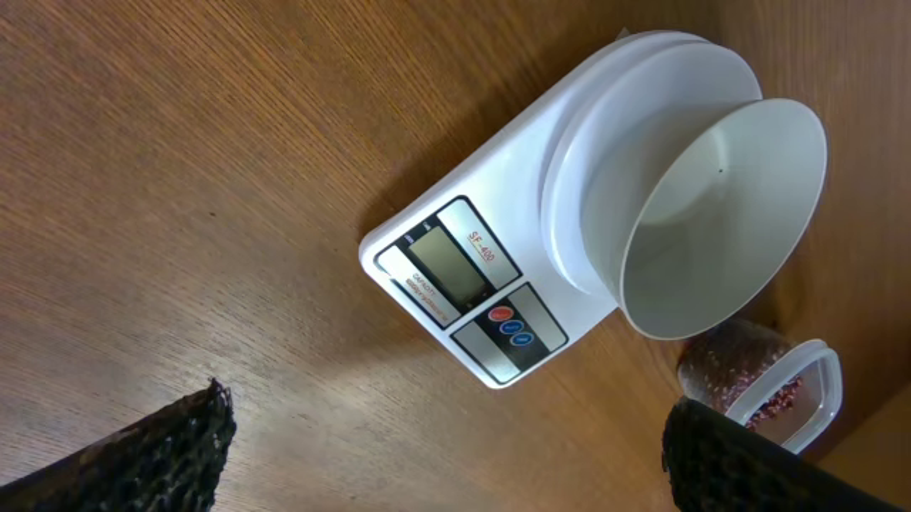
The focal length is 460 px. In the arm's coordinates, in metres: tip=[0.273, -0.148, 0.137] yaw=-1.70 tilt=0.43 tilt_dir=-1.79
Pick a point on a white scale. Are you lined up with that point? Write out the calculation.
White scale: at (476, 256)
Spot straight below the gripper: (320, 188)
Offset right in the image ≈ 0.072 m
Offset up in the image ≈ -0.041 m
Image right, in the arm's axes = (cos(yaw), sin(yaw)) = (cos(-1.70), sin(-1.70)) = (-0.129, -0.992)
Image up, in the arm's axes = (-sin(yaw), cos(yaw)) = (0.992, -0.129)
Move = offset right × image right + offset up × image up = 0.072 × (-0.129, -0.992) + (-0.041) × (0.992, -0.129) = (-0.050, -0.066) m
Goal = tip + move = (0.273, -0.148) + (-0.050, -0.066) = (0.223, -0.214) m
Length of the move = √((-0.050)² + (-0.066)²) = 0.083 m
Lined up (within 0.02 m)? 0.083 ≥ 0.02, so no
